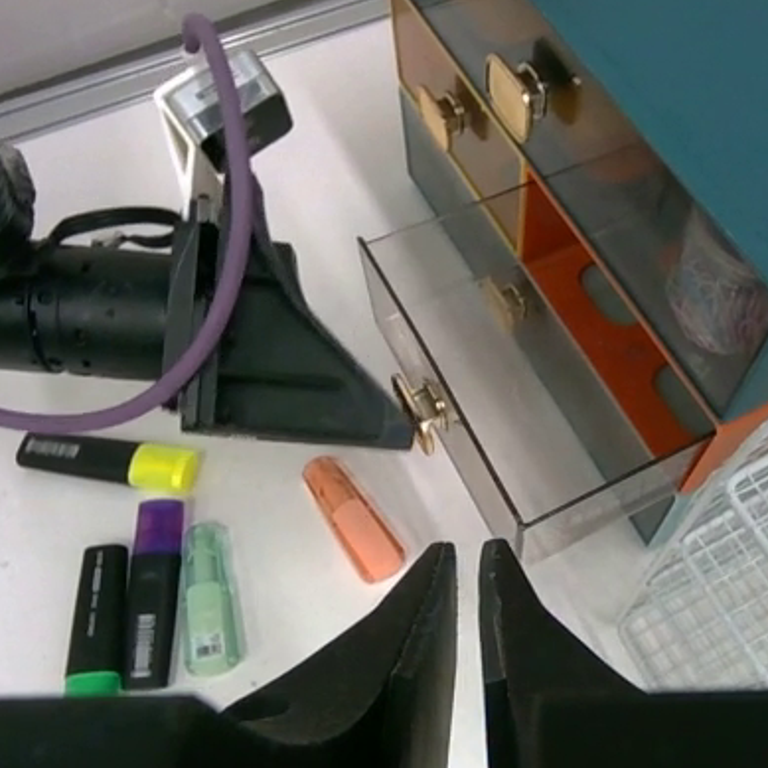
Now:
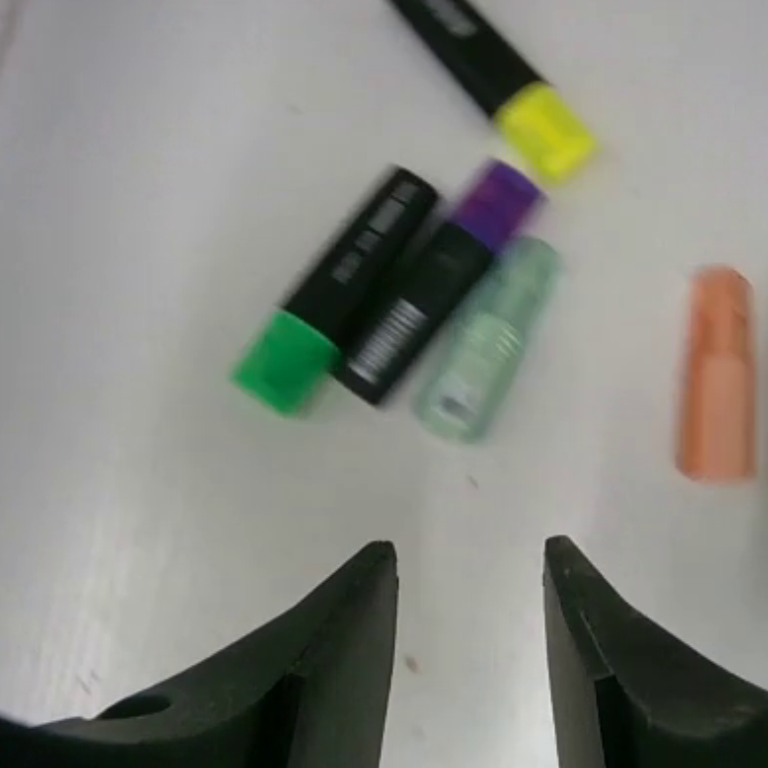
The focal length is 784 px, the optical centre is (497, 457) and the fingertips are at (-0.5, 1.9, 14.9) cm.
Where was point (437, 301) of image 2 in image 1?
[159, 601]
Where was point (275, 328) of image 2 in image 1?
[70, 690]
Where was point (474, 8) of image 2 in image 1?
[74, 435]
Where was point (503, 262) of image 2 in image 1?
[186, 552]
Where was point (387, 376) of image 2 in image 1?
[158, 665]
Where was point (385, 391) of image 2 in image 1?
[164, 674]
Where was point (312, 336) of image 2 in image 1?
[98, 677]
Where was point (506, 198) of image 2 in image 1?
[162, 517]
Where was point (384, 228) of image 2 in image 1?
[97, 586]
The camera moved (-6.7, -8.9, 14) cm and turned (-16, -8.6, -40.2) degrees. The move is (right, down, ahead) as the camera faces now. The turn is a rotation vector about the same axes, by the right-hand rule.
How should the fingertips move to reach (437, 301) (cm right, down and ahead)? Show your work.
Match in image 1: (159, 601)
Lens distortion: small
Without the rotation = (159, 601) rotated by (16, 8.6, 40.2) degrees = (337, 189)
Parallax in y = 189 - 301 = -112 px
Pixels from centre = 189 - 457 = -268 px
Depth = (focal length * move down - pixels from centre * move ahead) / parallax = (784 * (-8.9) - (-268) * 14) / (-112) = (-6977.6 - (-3752)) / (-112) = -3225.6 / (-112) = 28.8 cm
Right of the camera = (x - centre x) * depth / focal length = (437 - 497) * 28.8 / 784 = -2.2 cm
Down from the camera = (y - centre y) * depth / focal length = (301 - 457) * 28.8 / 784 = -5.7 cm
From the fingertips = (right, down, depth) - fingertips = (-2.2, -5.7, 28.8) - (-0.5, 1.9, 14.9) = (-1.7, -7.6, 13.9) cm
Between the fingers? no
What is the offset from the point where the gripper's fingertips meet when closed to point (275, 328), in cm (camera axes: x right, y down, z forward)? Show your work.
Match in image 1: (70, 690)
Lens distortion: small
Without the rotation = (70, 690) rotated by (16, 8.6, 40.2) degrees = (228, 205)
Parallax in y = 205 - 328 = -123 px
Pixels from centre = 205 - 457 = -252 px
Depth = (focal length * move down - pixels from centre * move ahead) / parallax = (784 * (-8.9) - (-252) * 14) / (-123) = (-6977.6 - (-3528)) / (-123) = -3449.6 / (-123) = 28.0 cm
Right of the camera = (x - centre x) * depth / focal length = (275 - 497) * 28.0 / 784 = -7.9 cm
Down from the camera = (y - centre y) * depth / focal length = (328 - 457) * 28.0 / 784 = -4.6 cm
From the fingertips = (right, down, depth) - fingertips = (-7.9, -4.6, 28.0) - (-0.5, 1.9, 14.9) = (-7.4, -6.5, 13.1) cm
Between the fingers? no
